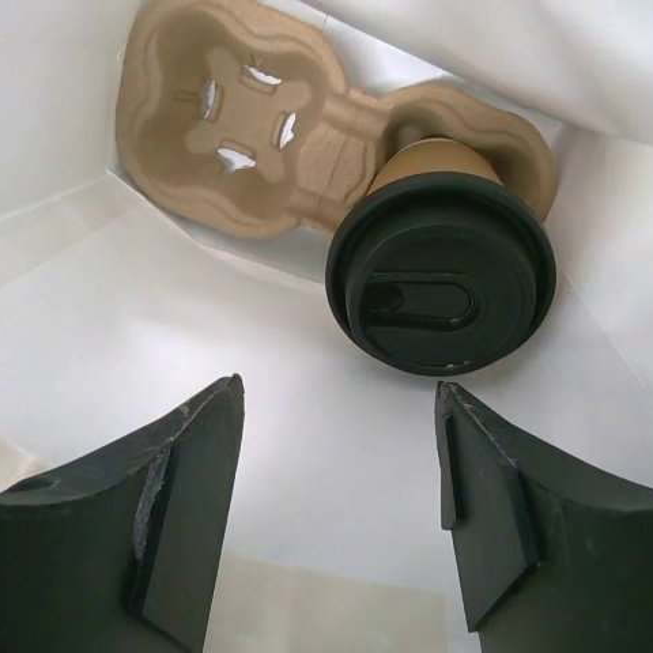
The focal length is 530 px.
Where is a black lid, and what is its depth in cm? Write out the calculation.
Location: (442, 264)
Endpoints: (327, 274), (555, 274)
Apparent size = 555 - 327 = 228 px
True size: about 8.5 cm
Depth = focal length * true size / apparent size = 530 * 8.5 / 228 = 19.8 cm
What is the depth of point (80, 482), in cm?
7.3
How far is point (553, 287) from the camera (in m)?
0.198
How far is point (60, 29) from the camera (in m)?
0.197
